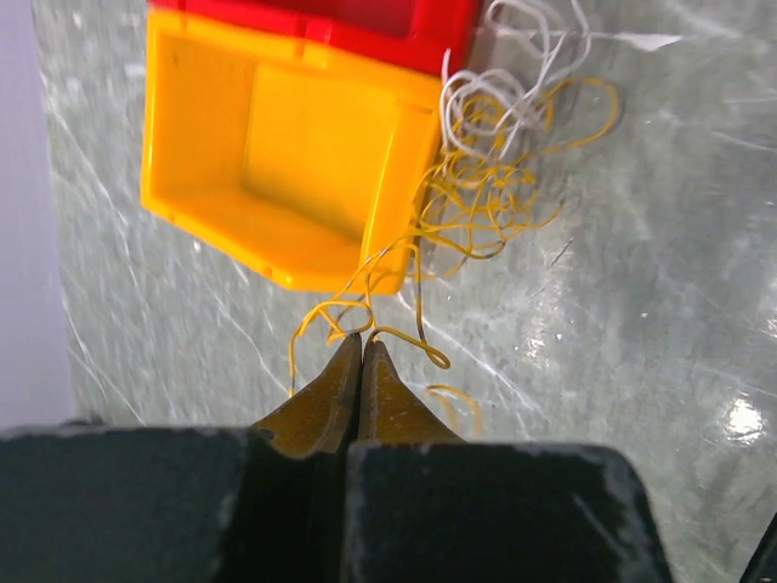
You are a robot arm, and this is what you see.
Q1. To pick up the yellow bin, how wide is it across (centimeters)?
A1. 12.2 centimeters.

Q2. What's the distance to the yellow bin from the camera position (centimeters)?
A2. 33.7 centimeters.

